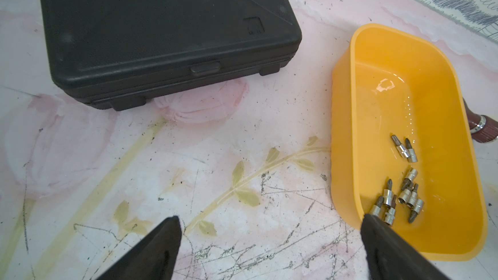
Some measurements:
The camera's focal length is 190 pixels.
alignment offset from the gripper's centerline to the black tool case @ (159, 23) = 4.0 inches left, then 3.2 inches up
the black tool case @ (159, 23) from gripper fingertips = 7.3 inches
